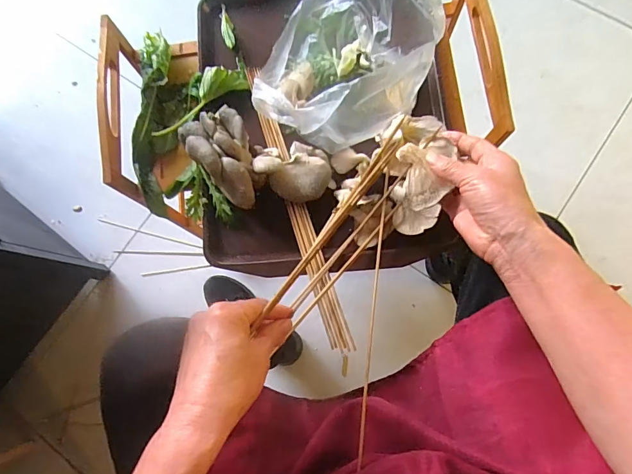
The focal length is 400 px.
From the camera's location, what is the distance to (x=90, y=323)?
2.975 feet

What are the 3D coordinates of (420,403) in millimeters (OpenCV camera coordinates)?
(118, 189, 463)

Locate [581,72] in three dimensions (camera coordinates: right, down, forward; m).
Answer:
(0.628, -0.390, 0.980)

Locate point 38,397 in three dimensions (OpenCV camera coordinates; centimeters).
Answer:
(-60.8, 35.0, 85.7)

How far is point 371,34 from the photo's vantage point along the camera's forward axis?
1.676 feet

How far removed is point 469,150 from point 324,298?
0.22m

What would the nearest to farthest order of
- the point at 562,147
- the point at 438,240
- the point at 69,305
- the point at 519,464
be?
the point at 519,464 < the point at 438,240 < the point at 69,305 < the point at 562,147

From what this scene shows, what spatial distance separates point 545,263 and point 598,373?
3.27 inches

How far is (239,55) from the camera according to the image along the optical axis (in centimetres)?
56.5

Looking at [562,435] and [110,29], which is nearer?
[562,435]

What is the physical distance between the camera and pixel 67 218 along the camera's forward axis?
38.28 inches

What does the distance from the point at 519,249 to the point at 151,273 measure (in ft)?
2.78

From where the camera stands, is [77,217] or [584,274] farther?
[77,217]

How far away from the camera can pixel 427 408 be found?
0.44 m

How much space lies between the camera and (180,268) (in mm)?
975

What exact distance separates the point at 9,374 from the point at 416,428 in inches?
34.45

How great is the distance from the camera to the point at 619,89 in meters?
0.98

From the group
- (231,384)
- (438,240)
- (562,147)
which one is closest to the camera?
(231,384)

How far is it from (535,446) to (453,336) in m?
0.13

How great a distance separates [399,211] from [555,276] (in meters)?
0.20

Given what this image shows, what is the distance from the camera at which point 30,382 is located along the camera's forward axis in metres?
0.85

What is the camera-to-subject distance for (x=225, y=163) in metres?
0.47

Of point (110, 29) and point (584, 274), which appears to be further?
point (110, 29)
